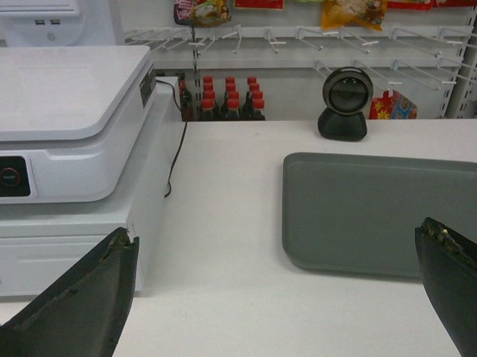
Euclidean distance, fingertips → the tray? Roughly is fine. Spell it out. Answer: Forty-two centimetres.
